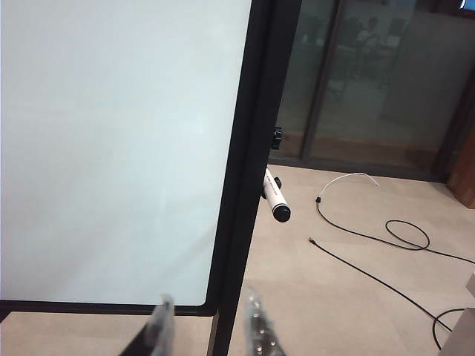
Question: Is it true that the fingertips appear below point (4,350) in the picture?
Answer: no

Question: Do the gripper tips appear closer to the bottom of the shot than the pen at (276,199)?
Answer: yes

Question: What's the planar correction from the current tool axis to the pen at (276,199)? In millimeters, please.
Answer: 35 millimeters right, 88 millimeters down

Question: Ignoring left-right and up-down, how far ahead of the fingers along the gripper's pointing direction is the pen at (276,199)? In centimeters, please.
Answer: 17.8 centimeters

